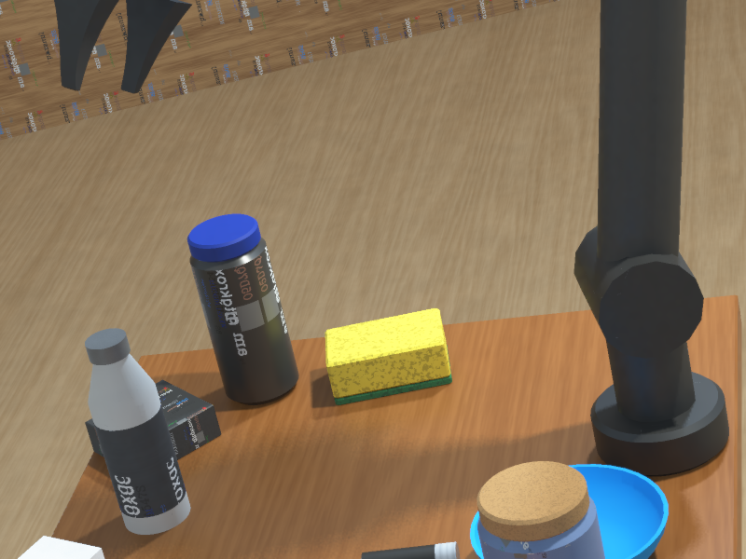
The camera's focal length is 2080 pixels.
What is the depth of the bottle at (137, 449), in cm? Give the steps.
Physical span ≈ 15.7 cm
Endpoints: (102, 330), (162, 531)
Span in the image = √((162 − 102)² + (531 − 330)²) = 210 px
Depth = focal length × physical span / span in the image = 2080 × 15.7 / 210 = 155.5 cm
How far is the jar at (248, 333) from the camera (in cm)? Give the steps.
Physical span ≈ 15.3 cm
Endpoints: (218, 216), (266, 403)
Span in the image = √((266 − 218)² + (403 − 216)²) = 193 px
Depth = focal length × physical span / span in the image = 2080 × 15.3 / 193 = 164.9 cm
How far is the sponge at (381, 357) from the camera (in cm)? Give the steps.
Physical span ≈ 9.3 cm
Endpoints: (328, 368), (445, 345)
Span in the image = √((445 − 328)² + (368 − 345)²) = 119 px
Depth = focal length × physical span / span in the image = 2080 × 9.3 / 119 = 162.6 cm
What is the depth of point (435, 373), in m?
1.622
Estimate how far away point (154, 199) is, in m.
3.971
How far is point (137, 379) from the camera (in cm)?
147.9
